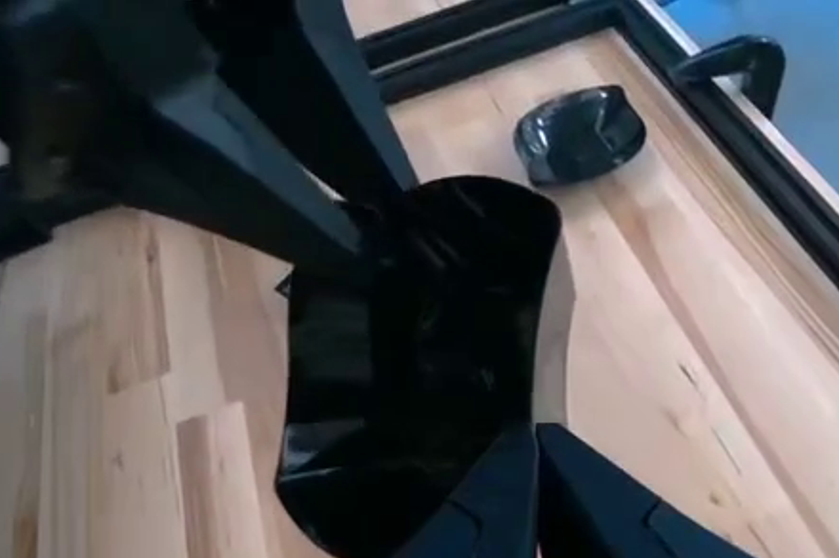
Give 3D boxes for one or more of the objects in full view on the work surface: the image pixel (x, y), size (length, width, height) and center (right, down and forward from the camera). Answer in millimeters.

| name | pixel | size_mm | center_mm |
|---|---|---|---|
| small black bowl | [578, 136] | [87, 64, 29] | [113, -94, 441] |

